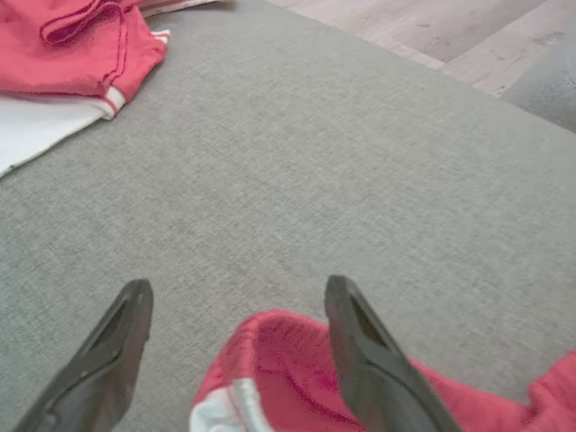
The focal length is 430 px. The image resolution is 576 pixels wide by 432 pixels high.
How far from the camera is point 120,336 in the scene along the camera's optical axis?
3.25 inches

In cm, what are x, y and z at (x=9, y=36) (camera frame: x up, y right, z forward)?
(11.1, -17.0, 25.4)

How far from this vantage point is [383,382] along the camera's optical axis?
0.077 meters

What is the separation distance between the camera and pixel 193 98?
0.250m

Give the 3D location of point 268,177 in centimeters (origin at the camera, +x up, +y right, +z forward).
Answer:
(1.8, -1.0, 20.9)

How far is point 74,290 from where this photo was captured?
6.15 inches

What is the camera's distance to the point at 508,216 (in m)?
0.210

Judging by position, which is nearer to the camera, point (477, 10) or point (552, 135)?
point (552, 135)

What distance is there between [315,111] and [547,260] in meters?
0.136

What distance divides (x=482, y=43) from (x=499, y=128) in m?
1.088

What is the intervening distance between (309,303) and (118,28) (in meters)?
0.222

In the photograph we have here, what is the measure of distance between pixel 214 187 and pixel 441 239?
10.2 cm

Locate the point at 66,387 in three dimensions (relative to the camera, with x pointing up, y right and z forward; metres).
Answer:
(-0.029, -0.038, 0.068)

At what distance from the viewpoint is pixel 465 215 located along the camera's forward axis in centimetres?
20.6

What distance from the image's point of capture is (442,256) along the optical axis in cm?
18.5

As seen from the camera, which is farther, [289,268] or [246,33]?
[246,33]

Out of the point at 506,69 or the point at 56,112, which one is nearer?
the point at 56,112

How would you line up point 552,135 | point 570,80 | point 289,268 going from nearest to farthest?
point 289,268, point 552,135, point 570,80

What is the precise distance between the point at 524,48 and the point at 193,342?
4.388 feet

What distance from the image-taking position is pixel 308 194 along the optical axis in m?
0.203

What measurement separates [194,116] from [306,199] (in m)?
0.084

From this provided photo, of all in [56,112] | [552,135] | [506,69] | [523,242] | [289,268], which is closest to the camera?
[289,268]

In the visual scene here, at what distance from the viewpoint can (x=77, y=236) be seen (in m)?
0.174
